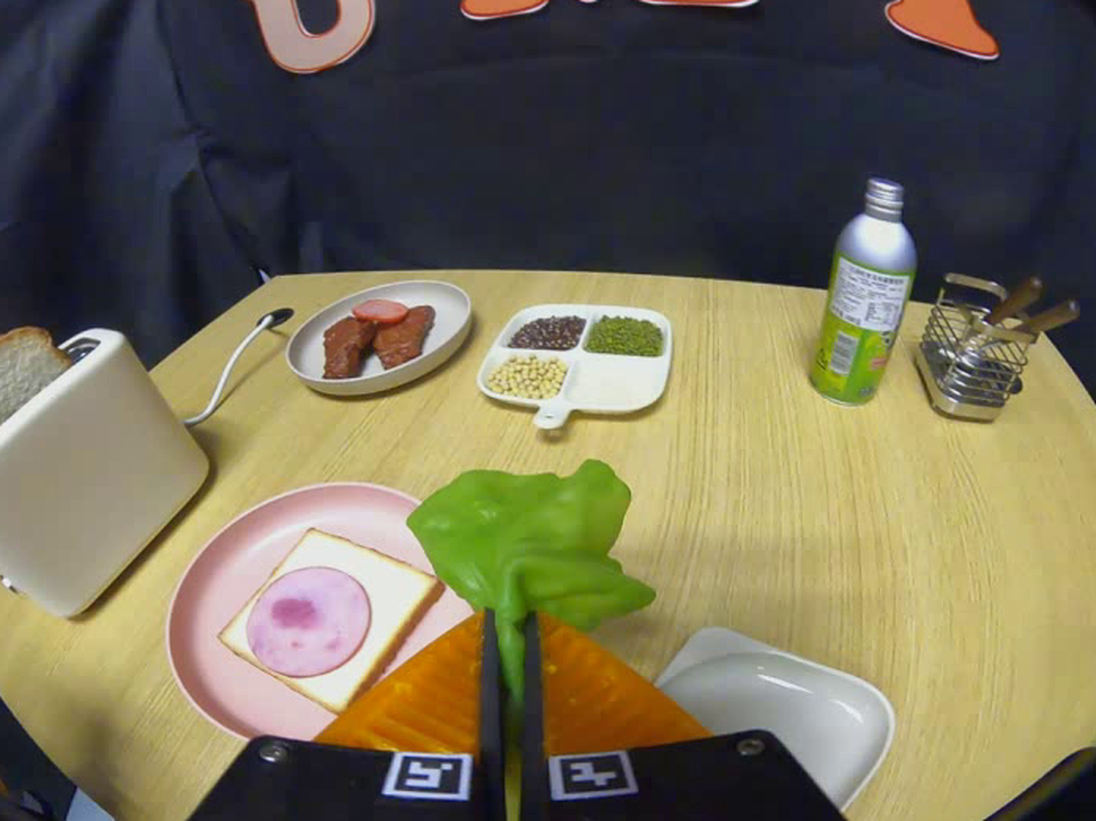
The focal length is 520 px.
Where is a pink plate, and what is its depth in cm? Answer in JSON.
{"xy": [355, 509], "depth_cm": 33.2}
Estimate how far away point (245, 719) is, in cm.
20.6
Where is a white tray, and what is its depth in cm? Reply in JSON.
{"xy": [615, 383], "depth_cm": 41.2}
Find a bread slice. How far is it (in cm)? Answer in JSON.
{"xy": [398, 585], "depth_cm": 27.1}
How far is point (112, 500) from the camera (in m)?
0.294
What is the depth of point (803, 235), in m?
0.541
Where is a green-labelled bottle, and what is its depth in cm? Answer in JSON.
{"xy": [874, 265], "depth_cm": 28.1}
